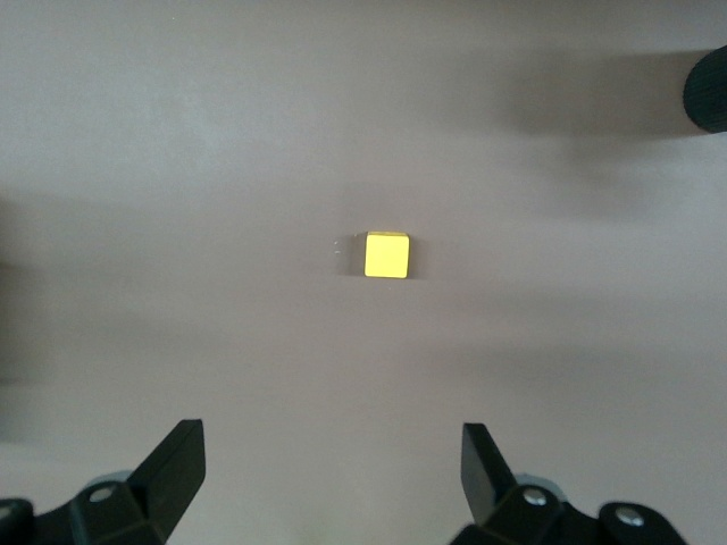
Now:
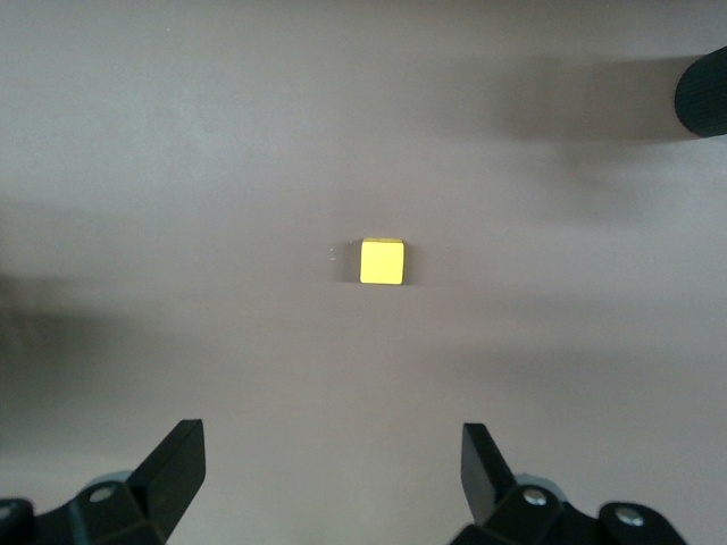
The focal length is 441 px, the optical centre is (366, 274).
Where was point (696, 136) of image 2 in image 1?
[704, 132]
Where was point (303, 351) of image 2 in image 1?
[306, 344]
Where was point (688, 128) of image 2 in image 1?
[696, 124]
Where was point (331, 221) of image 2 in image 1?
[335, 214]
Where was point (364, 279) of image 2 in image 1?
[368, 273]
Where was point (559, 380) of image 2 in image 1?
[562, 377]
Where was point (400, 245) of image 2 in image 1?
[405, 239]
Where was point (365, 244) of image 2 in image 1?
[370, 237]
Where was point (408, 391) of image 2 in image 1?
[411, 385]
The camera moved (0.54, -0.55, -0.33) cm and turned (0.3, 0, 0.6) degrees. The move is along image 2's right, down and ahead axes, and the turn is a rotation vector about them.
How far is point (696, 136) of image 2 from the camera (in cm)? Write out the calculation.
Match in image 1: (704, 132)
Lens distortion: small
With the camera's turn undone = (704, 132) rotated by (-0.3, 0, -0.6) degrees = (702, 131)
Shift in x = 702 - 696 = 6 px, too small to triangulate
Depth by eye ~ 53.6 cm
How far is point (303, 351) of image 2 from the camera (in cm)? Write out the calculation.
Match in image 1: (306, 344)
Lens distortion: small
With the camera's turn undone = (306, 344) rotated by (-0.3, 0, -0.6) degrees = (307, 347)
Shift in x = 307 - 303 = 4 px, too small to triangulate
Depth by eye ~ 60.1 cm
